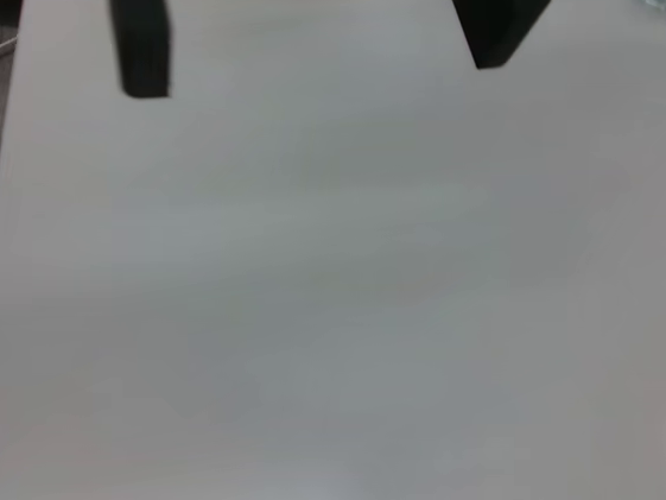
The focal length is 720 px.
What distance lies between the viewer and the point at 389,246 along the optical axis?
262mm

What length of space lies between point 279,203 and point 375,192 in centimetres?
3.7

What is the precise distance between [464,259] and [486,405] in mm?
53

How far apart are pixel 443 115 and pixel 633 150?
0.073 m

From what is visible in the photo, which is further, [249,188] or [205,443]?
[249,188]

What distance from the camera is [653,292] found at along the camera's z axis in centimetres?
24.7

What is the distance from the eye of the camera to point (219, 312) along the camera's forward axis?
25.4 cm

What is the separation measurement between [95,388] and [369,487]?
0.320 feet

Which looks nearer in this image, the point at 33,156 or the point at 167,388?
the point at 167,388

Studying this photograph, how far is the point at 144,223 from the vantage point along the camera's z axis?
272 mm

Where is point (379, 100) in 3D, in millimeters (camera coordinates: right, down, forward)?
(19, -61, 291)

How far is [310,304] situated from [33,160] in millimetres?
127

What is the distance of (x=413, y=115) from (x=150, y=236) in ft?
0.370

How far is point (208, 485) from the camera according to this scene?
229 millimetres

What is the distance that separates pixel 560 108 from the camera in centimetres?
28.3

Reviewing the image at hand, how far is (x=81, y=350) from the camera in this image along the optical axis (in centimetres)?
25.2

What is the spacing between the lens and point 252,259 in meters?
0.263

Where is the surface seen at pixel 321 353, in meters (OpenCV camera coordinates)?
(-0.004, 0.035, 0.245)

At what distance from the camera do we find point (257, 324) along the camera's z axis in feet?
0.825

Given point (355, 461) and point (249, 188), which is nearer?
point (355, 461)

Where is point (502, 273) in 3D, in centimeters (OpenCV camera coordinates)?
(6.0, 0.8, 25.4)
